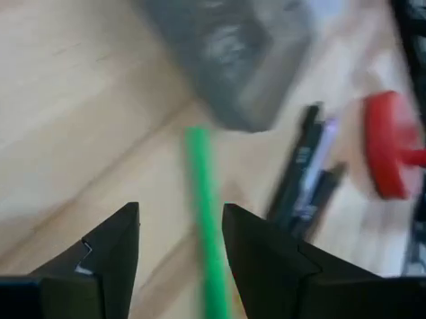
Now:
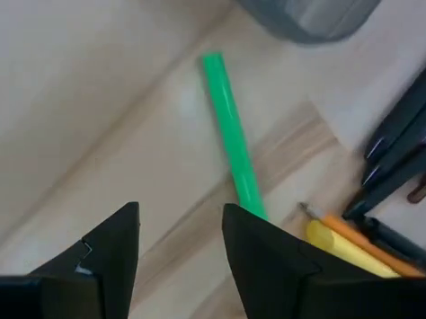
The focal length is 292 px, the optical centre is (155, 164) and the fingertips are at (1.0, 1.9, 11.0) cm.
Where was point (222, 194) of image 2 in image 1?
[190, 243]
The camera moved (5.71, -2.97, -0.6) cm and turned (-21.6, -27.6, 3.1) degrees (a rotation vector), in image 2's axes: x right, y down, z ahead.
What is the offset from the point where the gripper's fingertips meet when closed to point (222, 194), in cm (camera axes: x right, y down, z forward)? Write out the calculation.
Same point in image 1: (190, 243)
Lens distortion: small
With the camera's turn undone = (190, 243) rotated by (21.6, 27.6, -3.1) degrees = (355, 126)
Parallax in x = 355 - 222 = 133 px
Pixels from centre = 355 - 155 = 200 px
Depth = (focal length * move right - pixels from centre * move ahead) / parallax = (292 * 5.71 - 200 * (-0.6)) / 133 = (1667.32 - (-120)) / 133 = 1787.32 / 133 = 13.4 cm
Right of the camera = (x - centre x) * depth / focal length = (222 - 155) * 13.4 / 292 = 3.1 cm
Down from the camera = (y - centre y) * depth / focal length = (194 - 164) * 13.4 / 292 = 1.4 cm
From the fingertips = (right, down, depth) - fingertips = (3.1, 1.4, 13.4) - (1.0, 1.9, 11.0) = (2.1, -0.5, 2.4) cm
If I closed now, would that point be between the fingertips? no
